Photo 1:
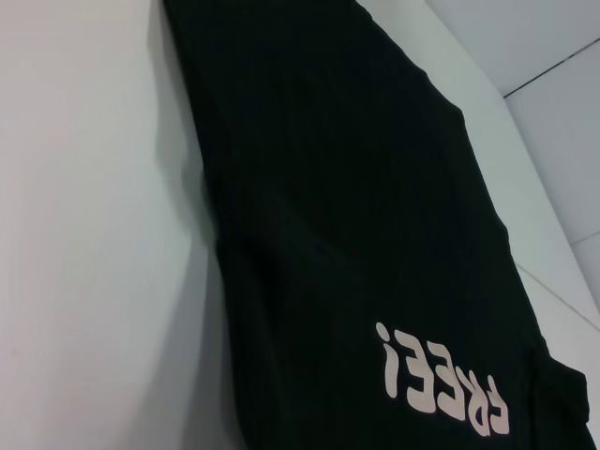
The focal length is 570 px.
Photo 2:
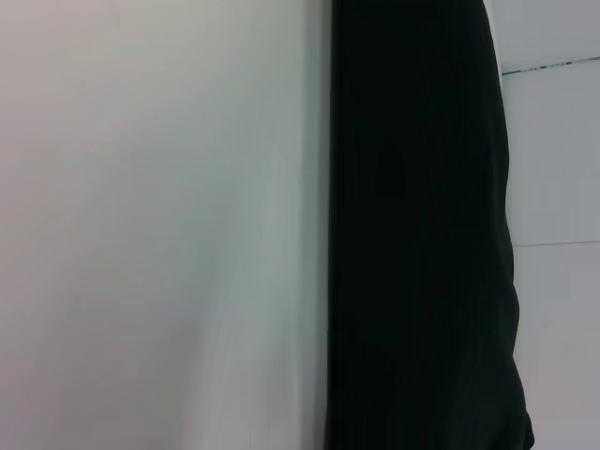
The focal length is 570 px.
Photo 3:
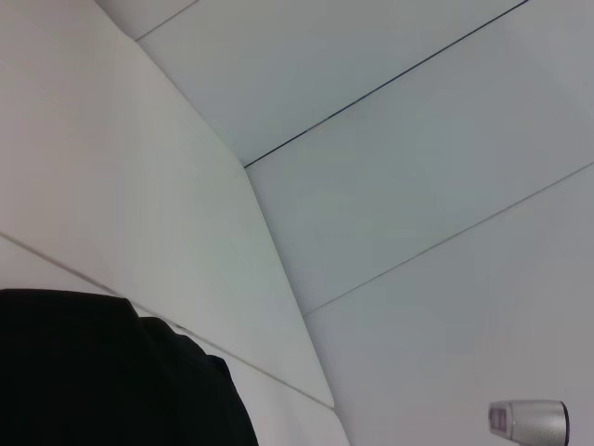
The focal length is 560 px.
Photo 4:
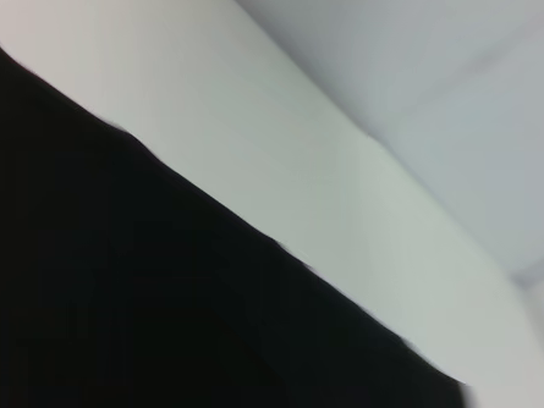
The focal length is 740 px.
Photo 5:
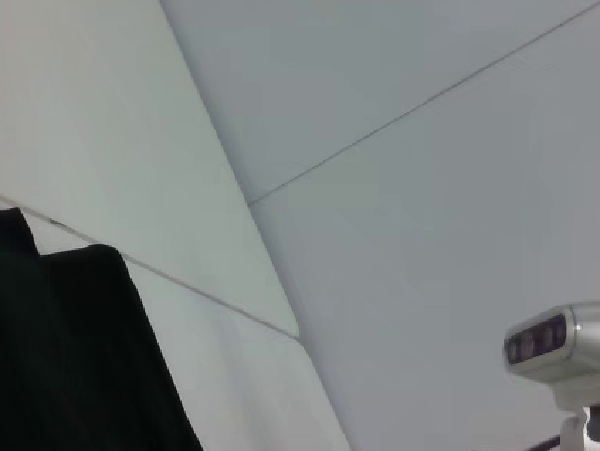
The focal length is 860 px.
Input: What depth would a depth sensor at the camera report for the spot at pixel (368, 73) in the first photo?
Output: 22.9 inches.
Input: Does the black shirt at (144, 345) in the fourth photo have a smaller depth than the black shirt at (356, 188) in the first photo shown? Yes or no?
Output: Yes.
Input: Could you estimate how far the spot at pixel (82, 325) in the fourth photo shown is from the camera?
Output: 13.5 inches.
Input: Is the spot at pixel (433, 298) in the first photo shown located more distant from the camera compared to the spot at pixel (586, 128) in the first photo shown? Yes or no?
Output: No.
